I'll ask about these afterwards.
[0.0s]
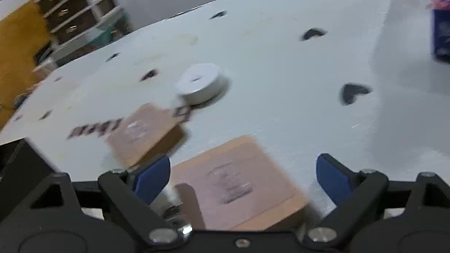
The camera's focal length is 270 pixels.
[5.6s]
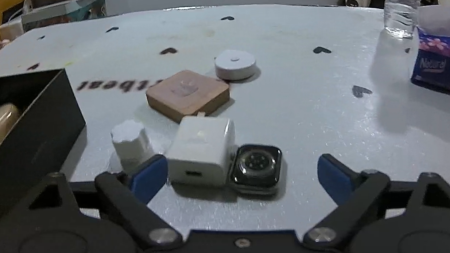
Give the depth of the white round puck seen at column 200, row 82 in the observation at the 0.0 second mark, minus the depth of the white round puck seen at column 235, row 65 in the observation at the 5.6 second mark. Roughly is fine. -54 mm
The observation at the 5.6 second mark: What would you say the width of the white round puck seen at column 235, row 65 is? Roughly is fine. 49 mm
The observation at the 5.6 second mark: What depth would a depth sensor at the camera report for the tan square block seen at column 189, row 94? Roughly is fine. 269 mm
